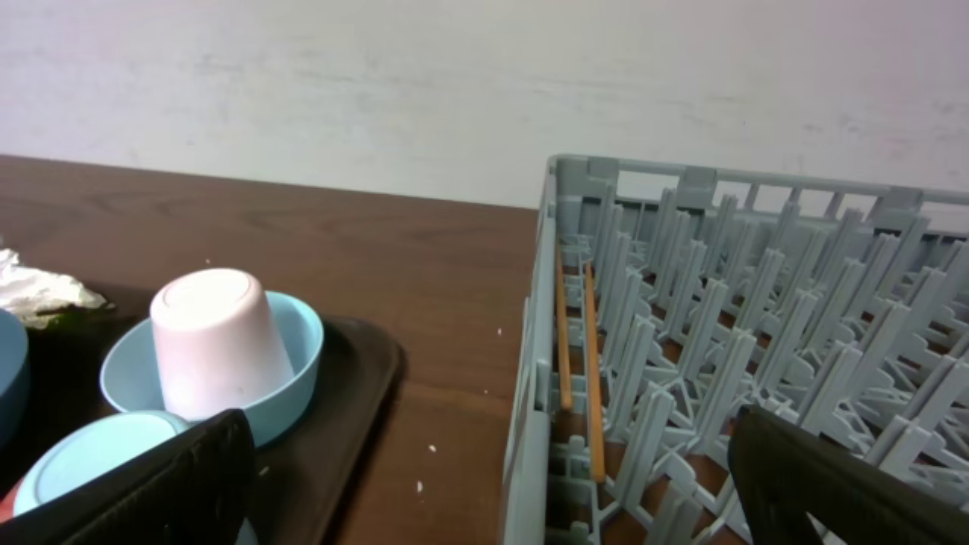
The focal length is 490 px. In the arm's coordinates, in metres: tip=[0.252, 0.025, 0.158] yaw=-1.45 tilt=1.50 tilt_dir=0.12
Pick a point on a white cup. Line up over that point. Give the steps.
White cup: pixel (220, 350)
Going straight down, the gripper lands: below the picture
Offset right in the picture ≈ -0.132 m
Offset up in the picture ≈ 0.134 m
Picture right, in the arm's axes = (cos(yaw), sin(yaw)) = (cos(-1.45), sin(-1.45)) = (0.121, -0.993)
Picture up, in the arm's axes = (-sin(yaw), cos(yaw)) = (0.993, 0.121)
Move = offset right * picture right + offset up * picture up = -0.132 * (0.121, -0.993) + 0.134 * (0.993, 0.121) = (0.117, 0.147) m
Target = tip + move = (0.252, 0.025) + (0.117, 0.147) = (0.369, 0.172) m
Length of the move = sqrt(0.117^2 + 0.147^2) = 0.188 m
Lined up to begin with (within 0.02 m)? 0.188 >= 0.02, so no
